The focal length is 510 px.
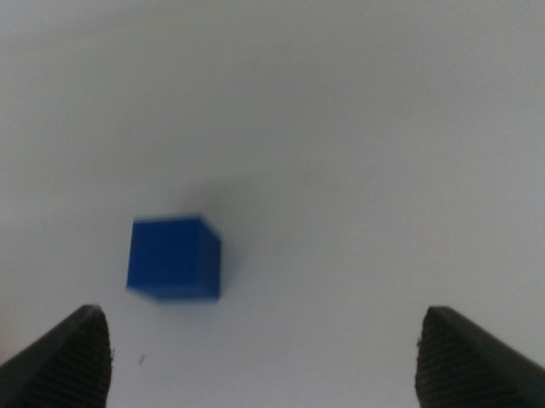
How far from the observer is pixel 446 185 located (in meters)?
0.369

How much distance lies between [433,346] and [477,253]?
255mm

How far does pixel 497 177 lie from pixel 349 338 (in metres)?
0.149

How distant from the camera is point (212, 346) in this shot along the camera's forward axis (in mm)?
356

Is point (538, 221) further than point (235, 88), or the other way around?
point (235, 88)

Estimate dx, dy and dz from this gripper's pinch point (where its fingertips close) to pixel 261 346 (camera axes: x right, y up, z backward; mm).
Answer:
(-5, -64, -231)

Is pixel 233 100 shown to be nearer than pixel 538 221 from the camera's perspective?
No

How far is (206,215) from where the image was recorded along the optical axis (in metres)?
0.396

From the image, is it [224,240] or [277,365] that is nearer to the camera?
[277,365]

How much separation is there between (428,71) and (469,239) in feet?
0.450

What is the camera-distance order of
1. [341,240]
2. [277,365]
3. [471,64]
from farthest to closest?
[471,64]
[341,240]
[277,365]

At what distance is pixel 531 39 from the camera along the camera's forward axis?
400 millimetres

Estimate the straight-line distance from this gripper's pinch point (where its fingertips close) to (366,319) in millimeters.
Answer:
238

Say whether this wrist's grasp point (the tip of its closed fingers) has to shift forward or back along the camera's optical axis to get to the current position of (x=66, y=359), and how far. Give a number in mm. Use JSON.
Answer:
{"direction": "back", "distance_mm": 28}

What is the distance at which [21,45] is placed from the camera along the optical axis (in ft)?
1.708

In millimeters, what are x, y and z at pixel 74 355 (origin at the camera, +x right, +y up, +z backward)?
(-37, -29, -94)

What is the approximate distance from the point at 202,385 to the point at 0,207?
0.246m

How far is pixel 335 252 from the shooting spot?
0.365m

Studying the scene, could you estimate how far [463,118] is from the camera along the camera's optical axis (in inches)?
15.17

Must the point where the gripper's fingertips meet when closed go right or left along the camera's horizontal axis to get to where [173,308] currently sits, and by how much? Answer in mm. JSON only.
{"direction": "left", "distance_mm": 70}

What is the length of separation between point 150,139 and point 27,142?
0.126 meters

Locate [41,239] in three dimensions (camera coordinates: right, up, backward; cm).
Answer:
(-19.4, -3.0, -41.8)

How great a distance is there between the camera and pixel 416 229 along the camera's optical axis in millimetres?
361

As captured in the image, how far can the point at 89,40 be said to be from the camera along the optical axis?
50.1cm

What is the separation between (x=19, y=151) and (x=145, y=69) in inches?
5.50

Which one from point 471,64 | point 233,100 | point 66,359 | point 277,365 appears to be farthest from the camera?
point 233,100

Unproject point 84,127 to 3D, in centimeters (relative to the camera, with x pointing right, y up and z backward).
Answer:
(-17.1, 7.0, -45.6)
